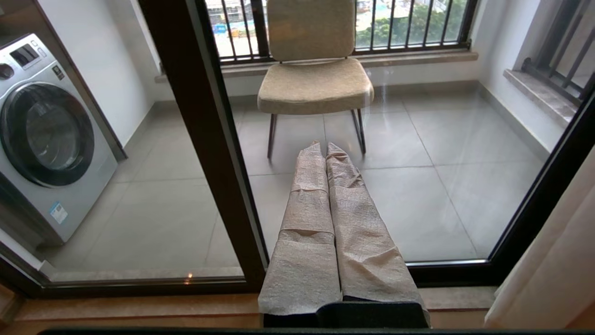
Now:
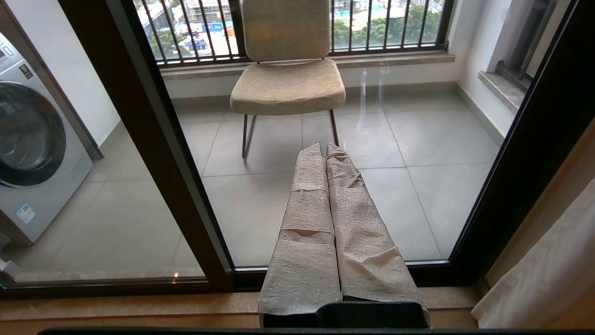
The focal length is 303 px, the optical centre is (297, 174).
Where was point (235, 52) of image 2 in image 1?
[256, 52]
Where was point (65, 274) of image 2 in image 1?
[97, 271]
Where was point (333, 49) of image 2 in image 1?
[355, 48]
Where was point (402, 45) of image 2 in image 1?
[424, 44]
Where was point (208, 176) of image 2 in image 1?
hidden
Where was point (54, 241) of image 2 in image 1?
[87, 239]
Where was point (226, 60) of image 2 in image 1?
[247, 60]
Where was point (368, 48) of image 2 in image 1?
[390, 47]
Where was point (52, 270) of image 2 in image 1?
[85, 267]
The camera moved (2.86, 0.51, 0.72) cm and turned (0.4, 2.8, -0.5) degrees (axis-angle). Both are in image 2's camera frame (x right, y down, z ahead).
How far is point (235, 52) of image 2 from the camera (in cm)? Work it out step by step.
Match in image 1: (256, 52)
Lens distortion: small
Without the rotation = (256, 52) rotated by (-0.4, -2.8, 0.5) degrees = (242, 53)
Shift in x = 242 - 235 = 7 px, too small to triangulate
Depth ≈ 183.1 cm
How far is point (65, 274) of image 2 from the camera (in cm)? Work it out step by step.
Match in image 1: (97, 271)
Lens distortion: small
Without the rotation = (97, 271) rotated by (-0.4, -2.8, 0.5) degrees = (74, 275)
Shift in x = 74 - 65 = 9 px, too small to triangulate
Depth ≈ 112.3 cm
